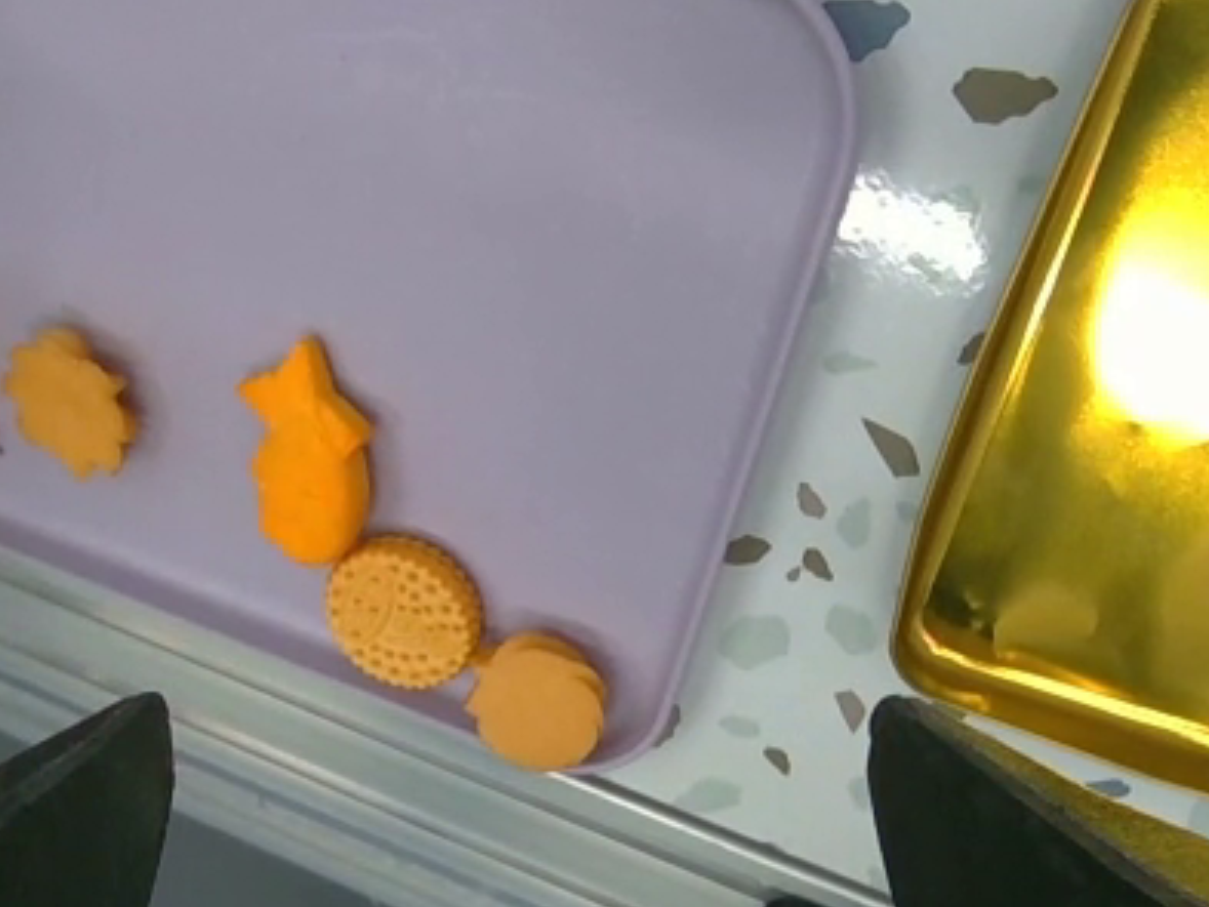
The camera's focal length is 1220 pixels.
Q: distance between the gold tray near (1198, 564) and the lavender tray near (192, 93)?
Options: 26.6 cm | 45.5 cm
26.6 cm
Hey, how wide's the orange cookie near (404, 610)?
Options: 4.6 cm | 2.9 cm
4.6 cm
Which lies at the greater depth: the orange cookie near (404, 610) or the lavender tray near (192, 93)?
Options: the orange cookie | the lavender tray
the orange cookie
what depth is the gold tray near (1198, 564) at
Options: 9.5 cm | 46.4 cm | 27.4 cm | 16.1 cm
27.4 cm
